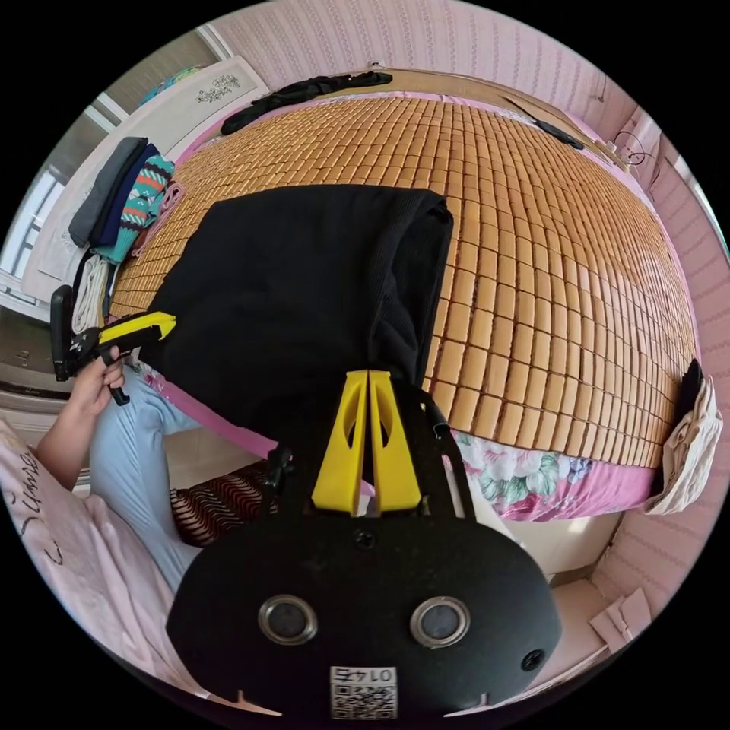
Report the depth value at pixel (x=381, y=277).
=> The depth is 157mm.
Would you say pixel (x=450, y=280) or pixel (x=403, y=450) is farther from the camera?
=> Pixel (x=450, y=280) sits farther back.
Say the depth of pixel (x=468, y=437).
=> Pixel (x=468, y=437) sits about 159mm away.
